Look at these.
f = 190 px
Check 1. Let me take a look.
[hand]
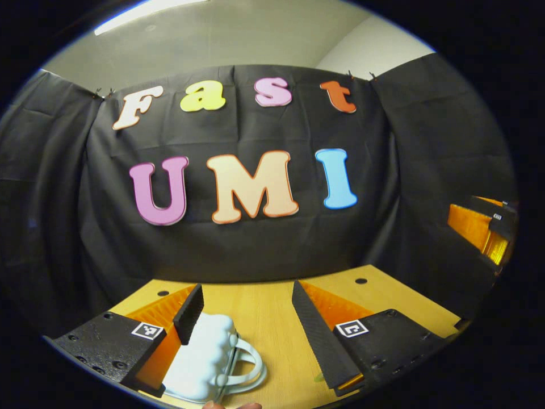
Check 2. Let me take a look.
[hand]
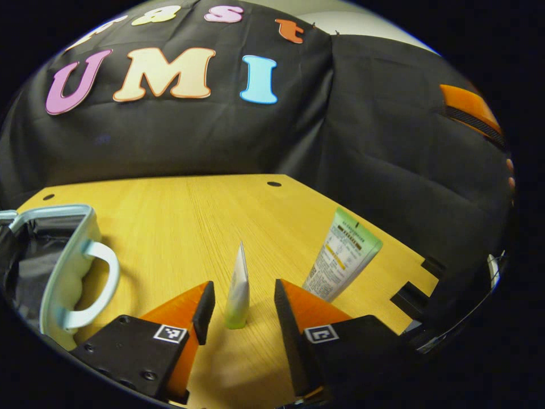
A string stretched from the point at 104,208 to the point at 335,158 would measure 0.865 meters.
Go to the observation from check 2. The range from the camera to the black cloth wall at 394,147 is 0.745 meters.
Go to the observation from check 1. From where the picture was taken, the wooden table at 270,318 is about 0.442 meters away.
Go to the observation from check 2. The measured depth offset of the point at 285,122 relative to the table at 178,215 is 0.334 meters.
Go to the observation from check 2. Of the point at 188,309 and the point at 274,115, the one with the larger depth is the point at 274,115.
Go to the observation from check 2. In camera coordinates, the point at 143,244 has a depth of 0.231 meters.
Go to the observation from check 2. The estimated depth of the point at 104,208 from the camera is 0.293 meters.
